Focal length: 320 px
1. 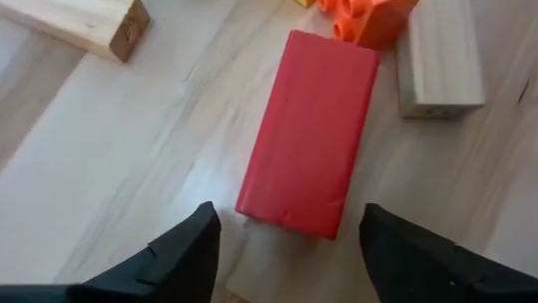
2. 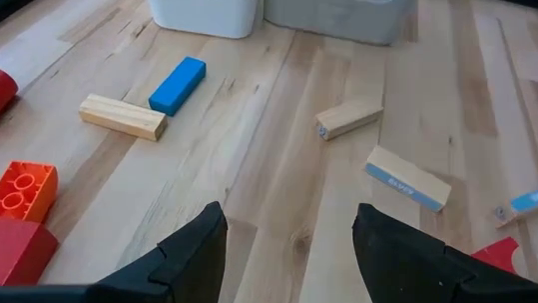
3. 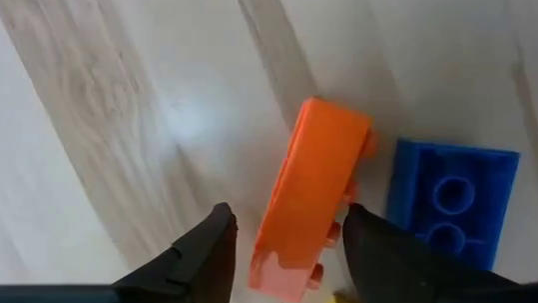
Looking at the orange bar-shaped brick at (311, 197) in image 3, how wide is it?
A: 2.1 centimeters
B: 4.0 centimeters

A: 2.1 centimeters

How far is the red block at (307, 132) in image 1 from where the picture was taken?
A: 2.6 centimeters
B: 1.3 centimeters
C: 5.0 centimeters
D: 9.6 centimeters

D: 9.6 centimeters

